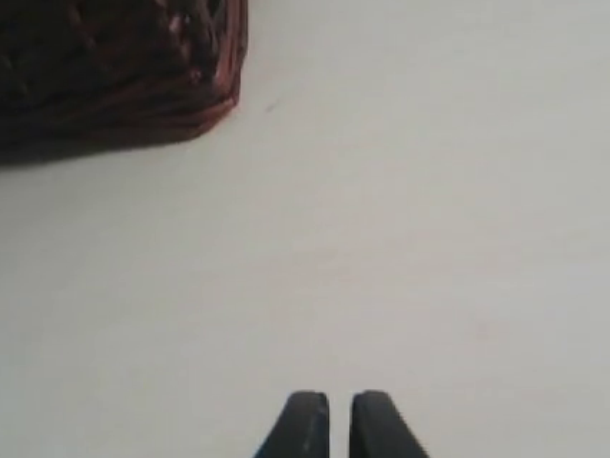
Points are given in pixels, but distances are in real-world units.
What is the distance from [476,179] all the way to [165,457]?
17.3 cm

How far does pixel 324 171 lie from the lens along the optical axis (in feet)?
1.12

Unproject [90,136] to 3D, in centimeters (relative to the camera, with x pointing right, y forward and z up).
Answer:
(-11.7, 39.6, 5.1)

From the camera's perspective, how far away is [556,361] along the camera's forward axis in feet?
0.82

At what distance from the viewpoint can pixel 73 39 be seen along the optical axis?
0.34m

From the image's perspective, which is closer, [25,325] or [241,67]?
[25,325]

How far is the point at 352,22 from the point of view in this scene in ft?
1.34

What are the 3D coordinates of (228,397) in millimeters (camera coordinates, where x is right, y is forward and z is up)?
(-30, 275, -66)

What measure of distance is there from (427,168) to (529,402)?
122 mm

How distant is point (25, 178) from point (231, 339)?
0.564 ft

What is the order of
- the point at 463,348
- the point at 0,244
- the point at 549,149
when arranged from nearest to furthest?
the point at 463,348 < the point at 549,149 < the point at 0,244

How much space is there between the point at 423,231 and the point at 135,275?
13.2cm

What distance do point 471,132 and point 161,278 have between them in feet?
0.52

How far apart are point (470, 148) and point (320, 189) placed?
72mm

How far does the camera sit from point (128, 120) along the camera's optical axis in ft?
1.25

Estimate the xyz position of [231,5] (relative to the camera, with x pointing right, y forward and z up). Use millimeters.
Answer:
(-40, 394, 123)

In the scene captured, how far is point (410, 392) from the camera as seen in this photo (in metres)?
0.26

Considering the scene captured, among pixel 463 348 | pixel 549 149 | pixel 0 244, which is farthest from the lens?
pixel 0 244

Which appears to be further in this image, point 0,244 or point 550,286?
point 0,244

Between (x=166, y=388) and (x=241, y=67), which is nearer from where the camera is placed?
(x=166, y=388)

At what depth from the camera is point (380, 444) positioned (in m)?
0.10

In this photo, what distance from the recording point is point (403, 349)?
26.8 cm

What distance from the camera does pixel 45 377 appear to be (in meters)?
0.30
